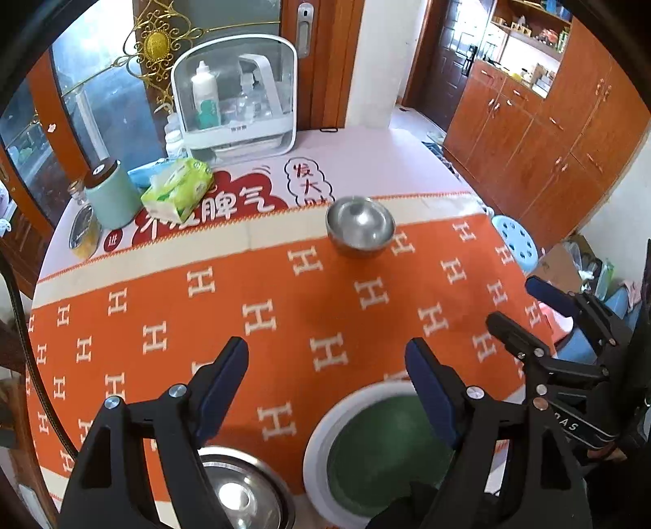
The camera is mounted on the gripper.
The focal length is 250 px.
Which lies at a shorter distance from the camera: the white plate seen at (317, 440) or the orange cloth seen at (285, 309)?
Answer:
The white plate.
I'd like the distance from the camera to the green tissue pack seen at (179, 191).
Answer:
About 0.380 m.
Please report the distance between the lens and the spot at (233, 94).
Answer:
About 0.389 m.
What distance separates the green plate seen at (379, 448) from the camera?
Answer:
About 0.237 m.
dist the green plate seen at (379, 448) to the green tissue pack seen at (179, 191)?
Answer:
About 0.499 m.
